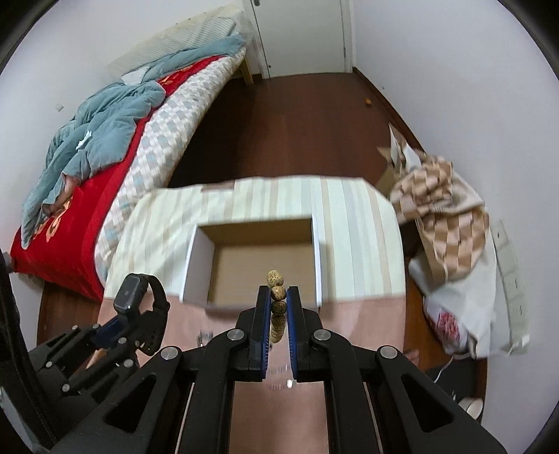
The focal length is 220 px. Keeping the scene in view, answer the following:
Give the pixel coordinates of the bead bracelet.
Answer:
[277, 297]

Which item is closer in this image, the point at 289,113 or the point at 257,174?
the point at 257,174

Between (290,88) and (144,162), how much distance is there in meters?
1.585

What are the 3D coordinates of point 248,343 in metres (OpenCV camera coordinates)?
(-0.011, 0.041, 0.076)

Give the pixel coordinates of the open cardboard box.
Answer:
(316, 251)

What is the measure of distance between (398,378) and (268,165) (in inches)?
44.96

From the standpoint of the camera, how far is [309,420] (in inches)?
8.52

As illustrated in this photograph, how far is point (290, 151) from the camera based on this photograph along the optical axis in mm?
1138

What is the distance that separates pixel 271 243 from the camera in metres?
0.357

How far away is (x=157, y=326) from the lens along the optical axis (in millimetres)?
164

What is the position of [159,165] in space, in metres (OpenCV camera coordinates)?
(-0.359, -0.217, 0.556)

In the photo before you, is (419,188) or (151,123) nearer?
(419,188)

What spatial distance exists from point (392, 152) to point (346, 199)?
55.6cm

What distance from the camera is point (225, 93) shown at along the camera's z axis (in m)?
1.729

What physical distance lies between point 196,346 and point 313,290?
0.674ft

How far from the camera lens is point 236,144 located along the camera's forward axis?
1.245 meters

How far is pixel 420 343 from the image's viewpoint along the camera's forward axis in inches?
22.52

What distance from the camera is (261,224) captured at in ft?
1.028

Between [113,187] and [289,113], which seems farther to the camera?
[289,113]
